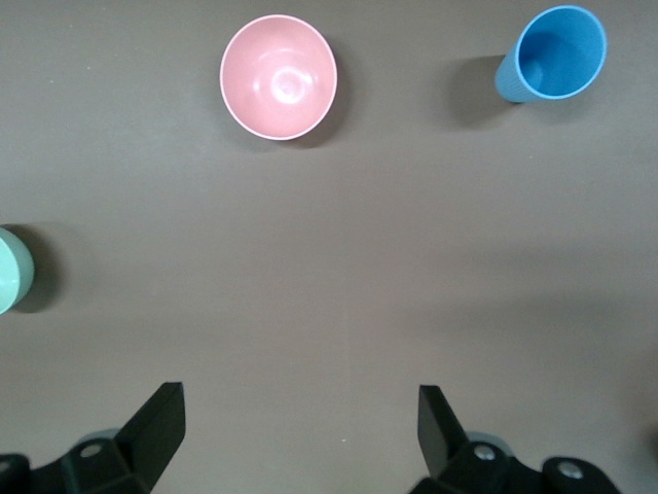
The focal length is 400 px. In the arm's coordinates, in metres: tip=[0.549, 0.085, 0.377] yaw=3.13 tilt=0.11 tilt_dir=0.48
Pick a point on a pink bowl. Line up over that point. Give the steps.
Pink bowl: at (278, 72)
Going straight down, the gripper lands at: (347, 246)
Error right in the image: about -0.083 m
Error up in the image: about 0.220 m
Image right, in the arm's axes = (cos(yaw), sin(yaw)) = (cos(3.13), sin(3.13)) = (-1.000, 0.012)
Image up, in the arm's axes = (-sin(yaw), cos(yaw)) = (-0.012, -1.000)
Move = error right * image right + error up * image up = -0.083 * (-1.000, 0.012) + 0.220 * (-0.012, -1.000) = (0.080, -0.221) m
New position = tip + move = (0.549, 0.085) + (0.080, -0.221) = (0.629, -0.136) m
Distance to move = sqrt(0.080^2 + (-0.221)^2) = 0.235 m
Lined up before moving (within 0.02 m)? 0.235 >= 0.02, so no
